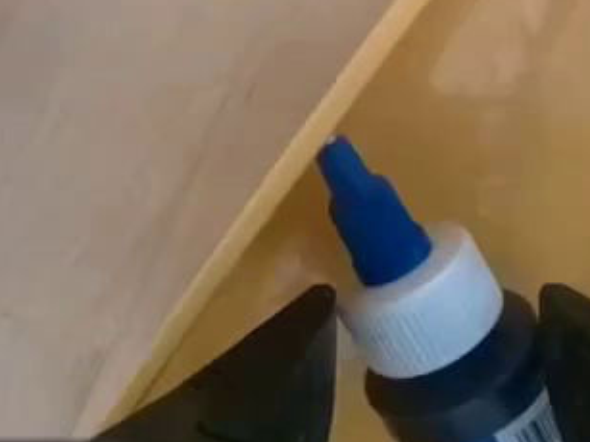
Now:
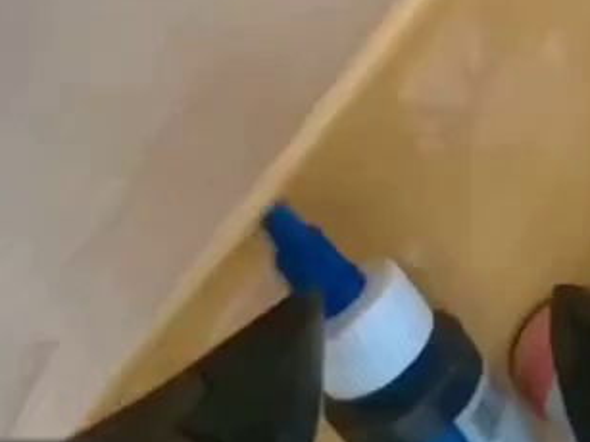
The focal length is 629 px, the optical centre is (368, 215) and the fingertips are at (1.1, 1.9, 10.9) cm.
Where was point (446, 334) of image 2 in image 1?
[513, 318]
